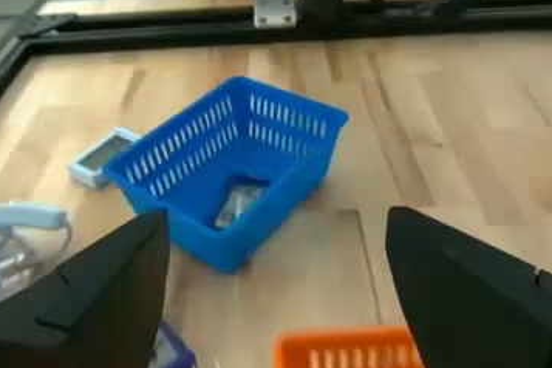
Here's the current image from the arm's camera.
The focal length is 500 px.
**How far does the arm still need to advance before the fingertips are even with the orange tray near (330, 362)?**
92 millimetres

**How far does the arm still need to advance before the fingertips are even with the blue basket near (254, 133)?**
322 millimetres

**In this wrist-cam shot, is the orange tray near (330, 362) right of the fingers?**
Yes

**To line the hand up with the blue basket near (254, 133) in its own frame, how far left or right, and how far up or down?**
4 millimetres to the right, 92 millimetres down

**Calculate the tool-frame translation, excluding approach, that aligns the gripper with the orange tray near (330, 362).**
34 millimetres to the right, 127 millimetres down

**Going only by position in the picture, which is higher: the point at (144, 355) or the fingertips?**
The fingertips

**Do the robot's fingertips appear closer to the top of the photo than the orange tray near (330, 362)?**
Yes

